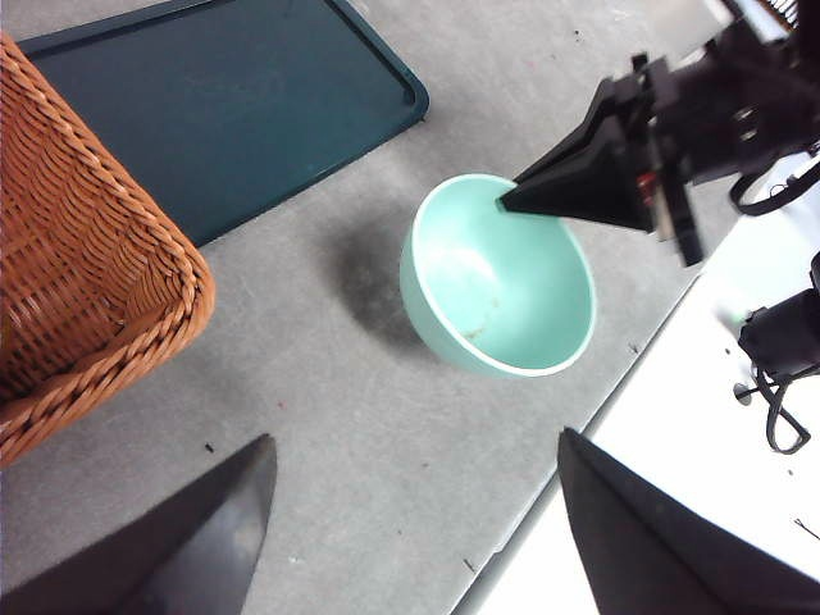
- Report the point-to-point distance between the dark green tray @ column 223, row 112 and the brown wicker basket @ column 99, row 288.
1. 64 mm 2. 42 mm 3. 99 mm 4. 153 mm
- 4.
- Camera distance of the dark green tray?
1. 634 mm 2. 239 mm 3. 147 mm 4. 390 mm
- 4.
